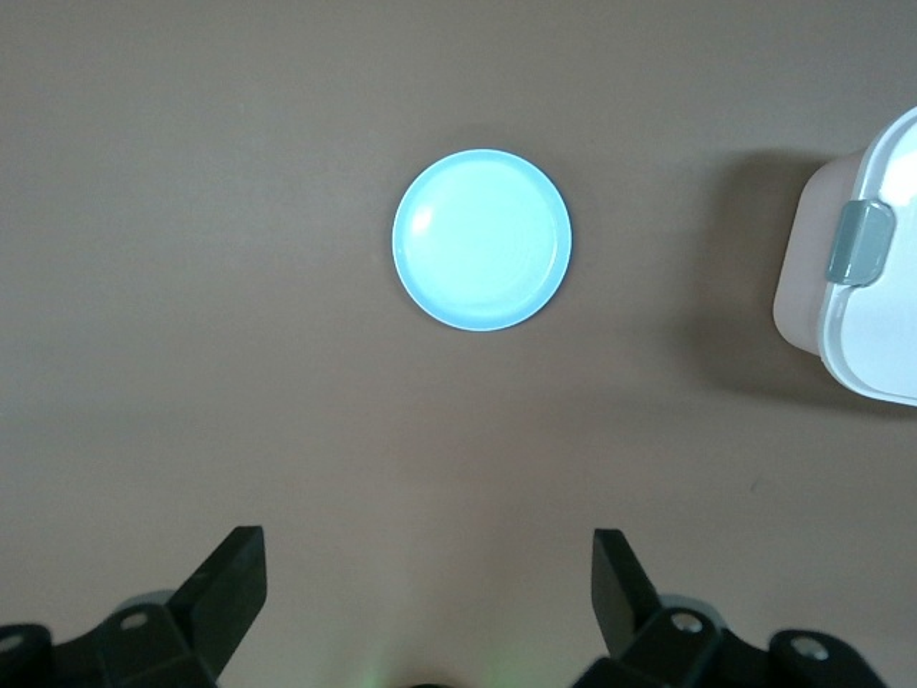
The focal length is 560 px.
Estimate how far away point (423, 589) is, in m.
0.667
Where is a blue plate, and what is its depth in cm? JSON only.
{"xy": [482, 221], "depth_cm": 58.6}
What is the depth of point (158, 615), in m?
0.106
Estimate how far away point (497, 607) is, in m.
0.666
